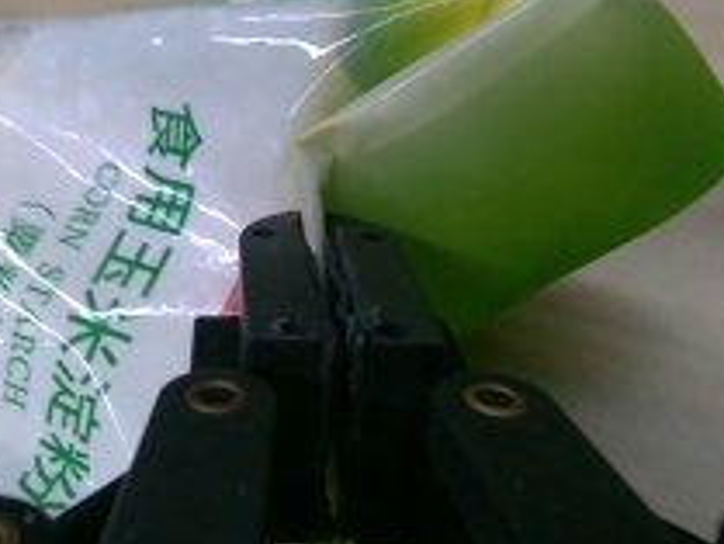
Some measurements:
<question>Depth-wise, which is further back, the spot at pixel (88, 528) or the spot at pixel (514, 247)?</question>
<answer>Looks like the spot at pixel (514, 247).</answer>
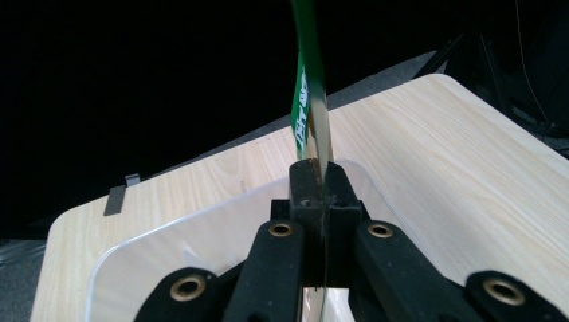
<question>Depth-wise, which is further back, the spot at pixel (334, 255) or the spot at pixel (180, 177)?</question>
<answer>Looks like the spot at pixel (180, 177).</answer>
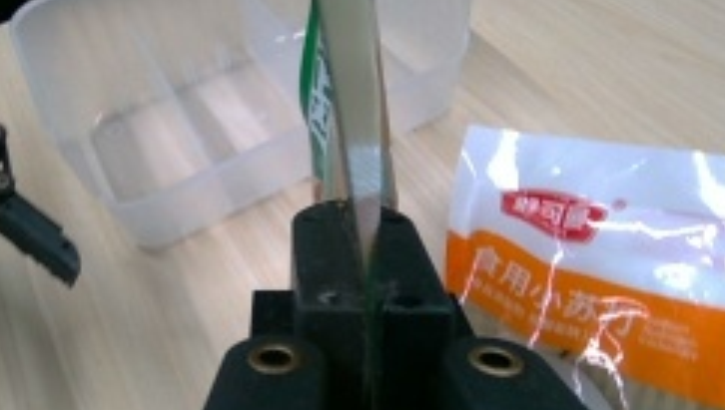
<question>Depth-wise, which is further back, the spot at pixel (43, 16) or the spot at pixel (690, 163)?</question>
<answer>Looks like the spot at pixel (43, 16).</answer>
